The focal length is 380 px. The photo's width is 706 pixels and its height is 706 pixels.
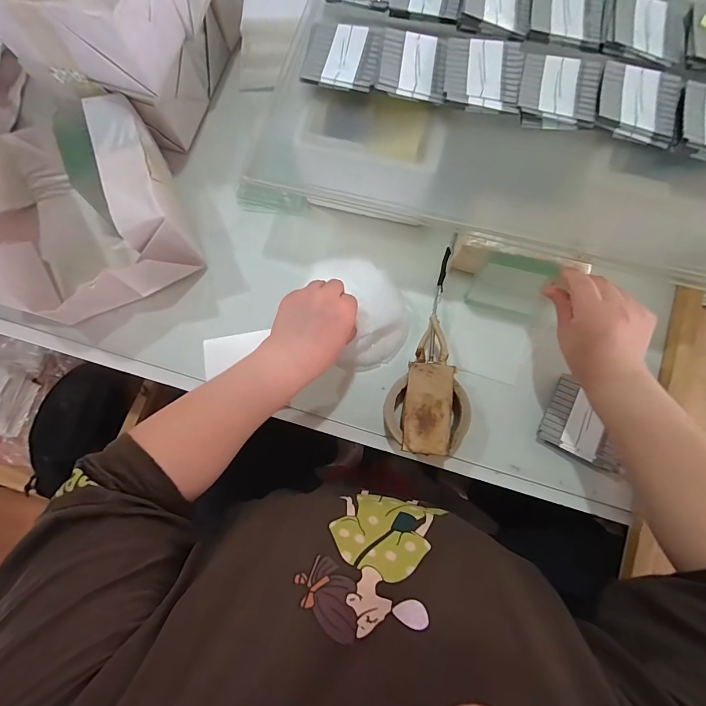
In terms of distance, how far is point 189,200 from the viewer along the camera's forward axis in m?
0.547

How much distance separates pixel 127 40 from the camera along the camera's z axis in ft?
1.306

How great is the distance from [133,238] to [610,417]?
0.531 metres

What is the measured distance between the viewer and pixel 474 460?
0.446 meters

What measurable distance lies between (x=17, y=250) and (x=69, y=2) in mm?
268

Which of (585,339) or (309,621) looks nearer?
(309,621)

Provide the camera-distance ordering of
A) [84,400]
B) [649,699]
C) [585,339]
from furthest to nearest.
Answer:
[84,400] → [585,339] → [649,699]

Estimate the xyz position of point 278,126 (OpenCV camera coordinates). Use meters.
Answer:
(-0.083, -0.253, 0.421)

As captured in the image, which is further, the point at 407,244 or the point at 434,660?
the point at 407,244

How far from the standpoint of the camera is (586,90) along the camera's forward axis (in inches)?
15.87

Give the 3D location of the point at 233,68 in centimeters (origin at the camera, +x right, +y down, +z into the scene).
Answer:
(-18.5, -43.9, 58.2)

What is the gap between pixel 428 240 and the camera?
50.3 cm

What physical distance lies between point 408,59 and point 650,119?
26.2 cm

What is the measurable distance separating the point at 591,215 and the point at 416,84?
246 mm

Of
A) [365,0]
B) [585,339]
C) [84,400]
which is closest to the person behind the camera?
[585,339]

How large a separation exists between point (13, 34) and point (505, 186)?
591 mm

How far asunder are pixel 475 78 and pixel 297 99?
0.644 ft

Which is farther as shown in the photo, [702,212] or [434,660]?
[702,212]

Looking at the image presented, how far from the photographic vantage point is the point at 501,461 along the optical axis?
445 millimetres

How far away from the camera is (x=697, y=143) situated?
1.253 ft

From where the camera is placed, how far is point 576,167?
0.415m

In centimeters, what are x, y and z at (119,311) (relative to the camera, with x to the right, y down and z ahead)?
(-31.0, -5.6, 50.2)

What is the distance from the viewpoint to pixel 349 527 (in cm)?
31.7
